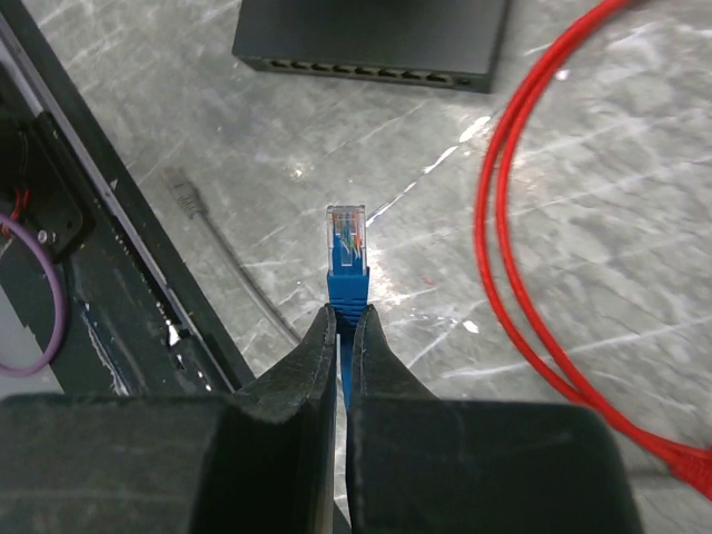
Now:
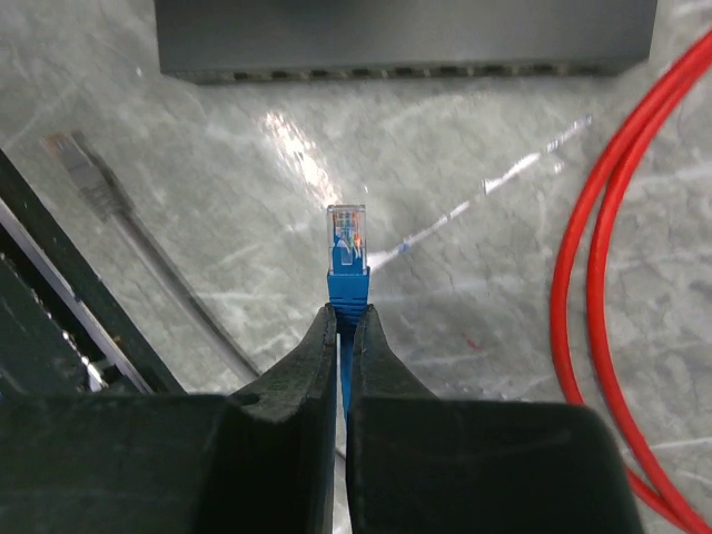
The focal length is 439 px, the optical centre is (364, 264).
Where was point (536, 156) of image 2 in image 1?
[455, 147]
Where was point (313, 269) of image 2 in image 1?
[319, 238]
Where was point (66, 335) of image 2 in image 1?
[158, 304]
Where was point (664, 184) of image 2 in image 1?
[538, 154]
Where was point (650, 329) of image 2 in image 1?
[548, 256]
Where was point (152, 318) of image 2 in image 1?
[215, 286]
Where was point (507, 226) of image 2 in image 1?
[441, 194]
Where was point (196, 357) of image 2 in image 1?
[241, 312]
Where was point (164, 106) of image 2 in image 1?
[232, 146]
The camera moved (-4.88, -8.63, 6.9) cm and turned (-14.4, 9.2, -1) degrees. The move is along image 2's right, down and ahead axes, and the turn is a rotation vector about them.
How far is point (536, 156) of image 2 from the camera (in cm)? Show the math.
In image 1: (455, 147)
Lens distortion: small
With the camera's turn undone = (455, 147) rotated by (14.4, -9.2, 1) degrees = (392, 23)
Disparity in x = 392 − 536 = -144 px
Pixels from centre = 392 − 364 = 28 px
Depth = (focal length × move right − pixels from centre × move ahead) ÷ disparity = (439 × (-4.88) − 28 × 6.9) ÷ (-144) = (-2142.32 − 193.2) ÷ (-144) = -2335.52 ÷ (-144) = 16.2 cm
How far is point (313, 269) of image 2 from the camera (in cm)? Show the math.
In image 1: (319, 238)
Lens distortion: small
With the camera's turn undone = (319, 238) rotated by (14.4, -9.2, 1) degrees = (243, 119)
Disparity in y = 119 − 269 = -150 px
Pixels from centre = 119 − 264 = -145 px
Depth = (focal length × move down − pixels from centre × move ahead) ÷ disparity = (439 × (-8.63) − (-145) × 6.9) ÷ (-150) = (-3788.57 − (-1000.5)) ÷ (-150) = -2788.07 ÷ (-150) = 18.6 cm
